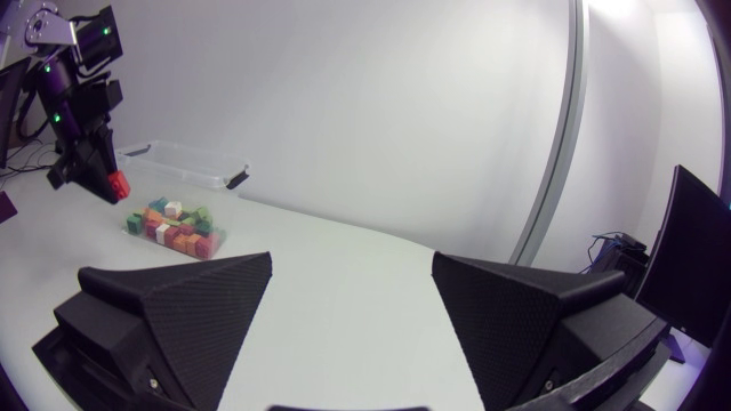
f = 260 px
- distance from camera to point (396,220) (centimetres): 83
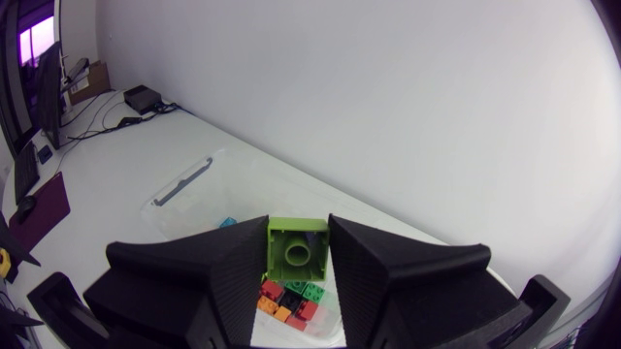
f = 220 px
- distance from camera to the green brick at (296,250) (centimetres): 11
